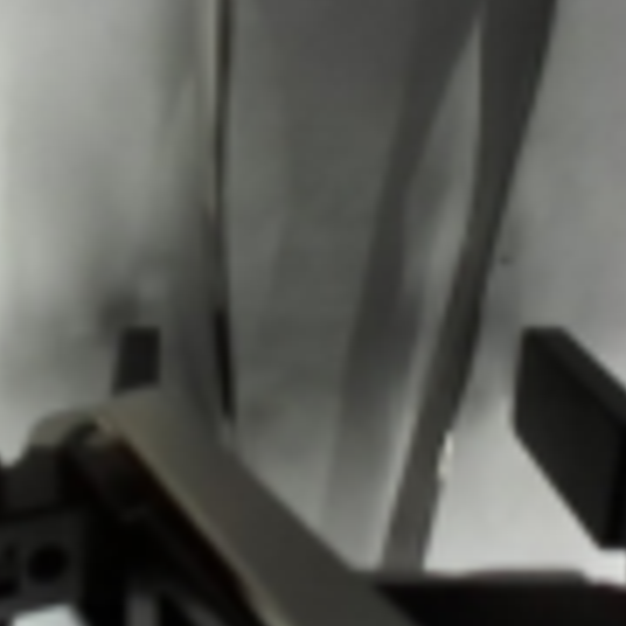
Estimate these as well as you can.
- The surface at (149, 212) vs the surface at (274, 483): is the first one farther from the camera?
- no
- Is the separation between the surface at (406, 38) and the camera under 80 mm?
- no
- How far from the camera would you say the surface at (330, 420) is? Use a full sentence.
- Seen from the camera, the surface at (330, 420) lies at a depth of 181 mm.
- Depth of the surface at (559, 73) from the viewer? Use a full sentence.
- From the look of it, the surface at (559, 73) is 164 mm from the camera.
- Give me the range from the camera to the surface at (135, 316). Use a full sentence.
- The camera is separated from the surface at (135, 316) by 166 mm.
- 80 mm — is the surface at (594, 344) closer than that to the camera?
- no
